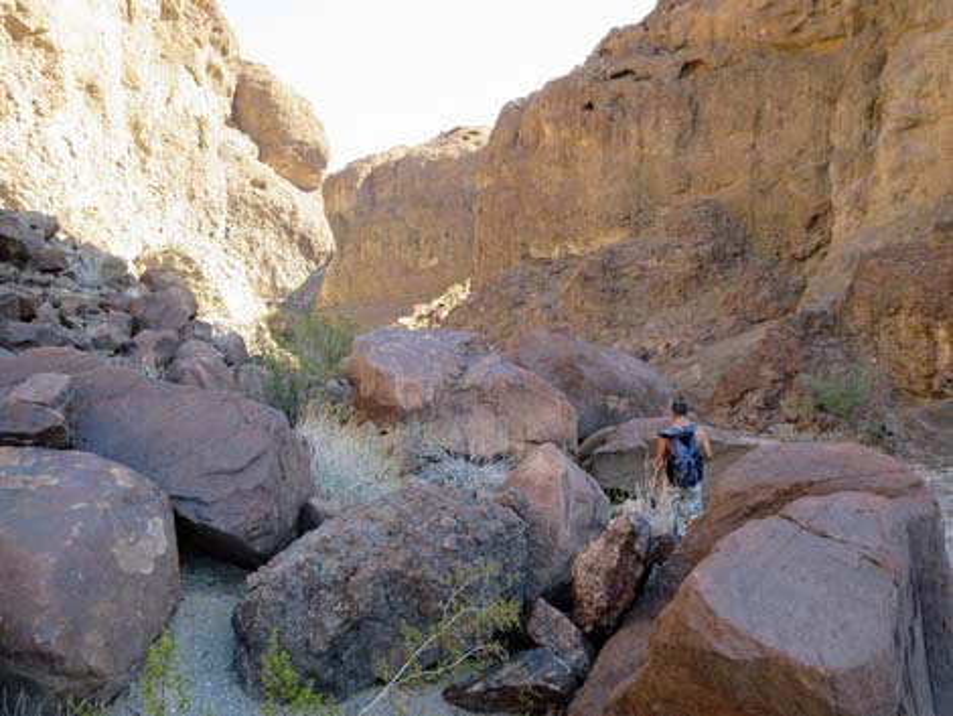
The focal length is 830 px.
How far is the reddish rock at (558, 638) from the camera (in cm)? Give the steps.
Edge pixels: (527, 612), (591, 662)
True size ≈ 33.3 cm
Size in the image = sqrt((591 - 527)^2 + (662 - 612)^2) = 81 px
Distance = focal length * true size / size in the image = 830 * 33.3 / 81 = 341.2 cm
